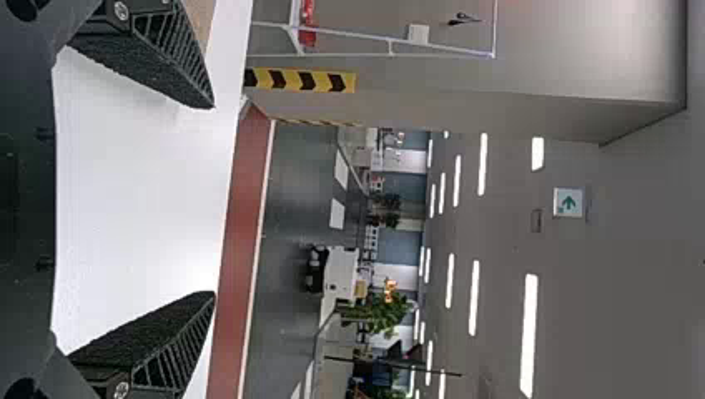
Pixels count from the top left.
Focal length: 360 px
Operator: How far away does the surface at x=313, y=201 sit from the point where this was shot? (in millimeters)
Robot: The depth is 5081 mm.
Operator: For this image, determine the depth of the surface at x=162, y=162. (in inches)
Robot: Roughly 17.1 in from the viewpoint.
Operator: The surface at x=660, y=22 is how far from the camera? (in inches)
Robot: 83.4 in or so.
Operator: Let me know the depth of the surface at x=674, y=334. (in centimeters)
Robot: The surface at x=674, y=334 sits about 199.8 cm away.
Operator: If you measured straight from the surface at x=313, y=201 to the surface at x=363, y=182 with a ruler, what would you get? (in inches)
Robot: Best guess: 256.0 in.
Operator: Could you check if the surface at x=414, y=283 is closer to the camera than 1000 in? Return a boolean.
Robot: true
